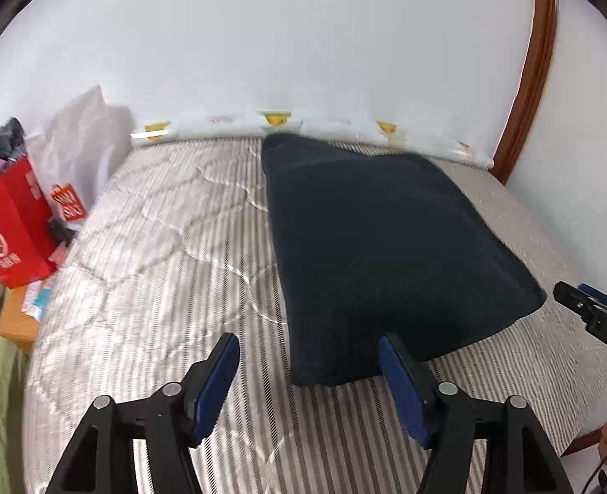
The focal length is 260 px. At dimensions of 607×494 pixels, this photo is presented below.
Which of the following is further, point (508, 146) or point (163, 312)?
point (508, 146)

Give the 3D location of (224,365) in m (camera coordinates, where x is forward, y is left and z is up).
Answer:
(0.088, 0.031, -0.044)

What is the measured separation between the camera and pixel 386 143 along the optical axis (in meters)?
0.51

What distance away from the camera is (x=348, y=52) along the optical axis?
0.42 metres

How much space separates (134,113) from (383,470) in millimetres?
689

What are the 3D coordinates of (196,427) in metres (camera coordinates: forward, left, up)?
(0.057, 0.032, -0.051)

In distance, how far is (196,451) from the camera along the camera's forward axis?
12.1 centimetres

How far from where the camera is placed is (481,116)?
19.84 inches

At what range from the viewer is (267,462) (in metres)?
0.12

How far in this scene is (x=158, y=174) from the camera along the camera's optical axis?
362 millimetres

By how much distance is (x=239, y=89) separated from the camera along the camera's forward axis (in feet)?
1.47

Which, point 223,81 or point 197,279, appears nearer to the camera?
point 197,279

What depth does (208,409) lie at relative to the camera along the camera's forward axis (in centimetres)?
6.7

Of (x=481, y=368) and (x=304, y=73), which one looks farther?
(x=304, y=73)

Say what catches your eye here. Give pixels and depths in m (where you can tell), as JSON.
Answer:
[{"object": "striped quilted bed", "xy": [166, 252], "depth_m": 0.249}, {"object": "red box", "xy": [14, 230]}]

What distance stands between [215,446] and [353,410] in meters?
0.10

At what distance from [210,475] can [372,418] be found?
12.1 cm

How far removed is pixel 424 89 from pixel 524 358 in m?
0.56
